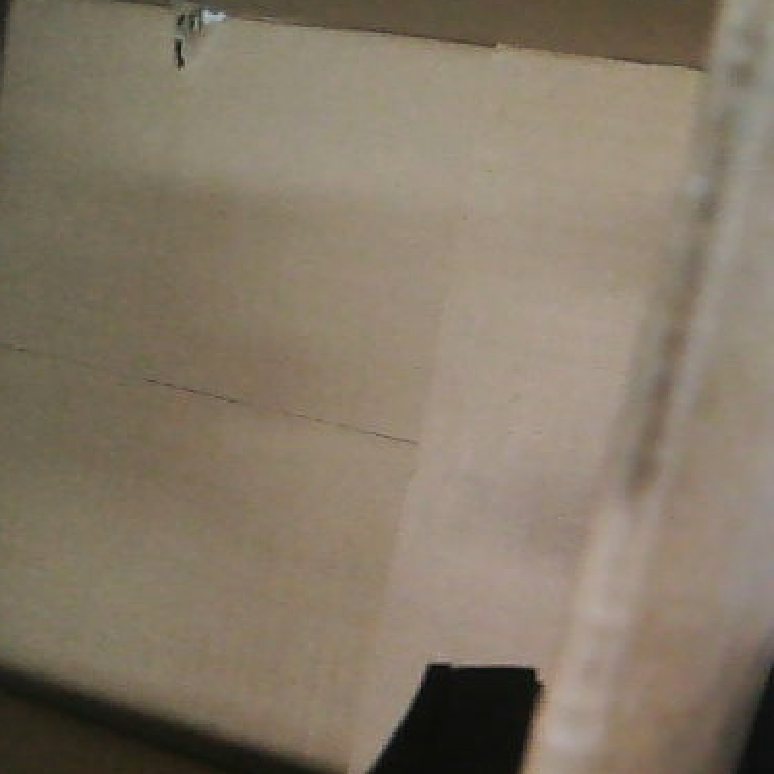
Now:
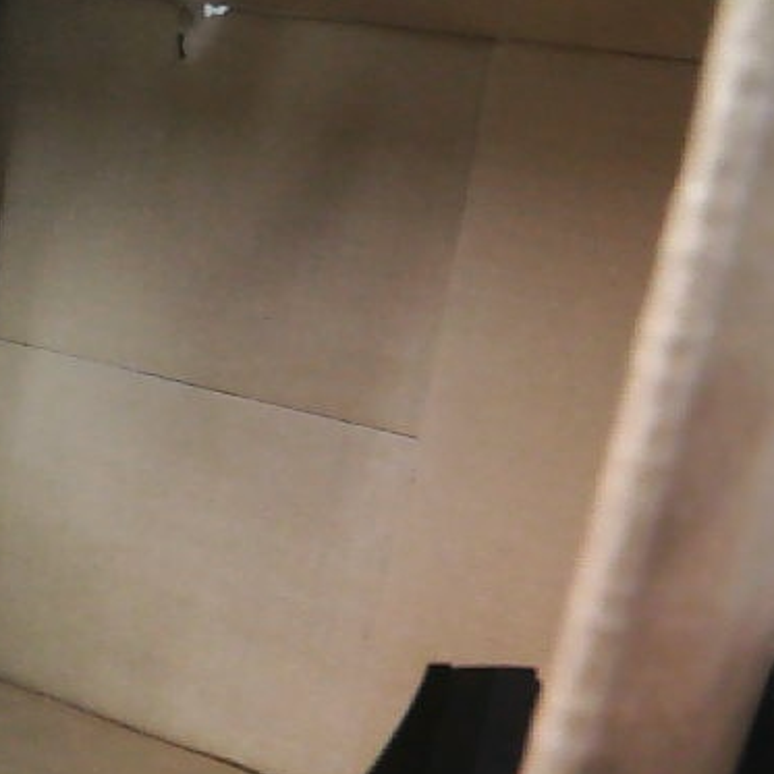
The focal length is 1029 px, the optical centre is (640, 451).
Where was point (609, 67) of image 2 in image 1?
[607, 68]
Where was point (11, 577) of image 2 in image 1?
[10, 579]
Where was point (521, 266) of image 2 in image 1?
[520, 267]
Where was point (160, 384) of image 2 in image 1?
[160, 386]
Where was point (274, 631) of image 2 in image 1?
[274, 632]
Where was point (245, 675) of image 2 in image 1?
[245, 676]
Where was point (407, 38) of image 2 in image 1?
[406, 40]
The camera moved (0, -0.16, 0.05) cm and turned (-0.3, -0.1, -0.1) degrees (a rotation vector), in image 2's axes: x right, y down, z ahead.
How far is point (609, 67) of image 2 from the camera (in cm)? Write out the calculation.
Match in image 1: (607, 68)
Lens distortion: small
Without the rotation = (607, 68) rotated by (0.3, 0.1, 0.1) degrees = (609, 62)
Shift in y = 62 - 67 = -5 px, too small to triangulate
Estimated depth ~ 32.1 cm
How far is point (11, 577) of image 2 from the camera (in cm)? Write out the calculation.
Match in image 1: (10, 579)
Lens distortion: small
Without the rotation = (10, 579) rotated by (0.3, 0.1, 0.1) degrees = (13, 572)
Shift in y = 572 - 577 = -5 px, too small to triangulate
Estimated depth ~ 40.0 cm
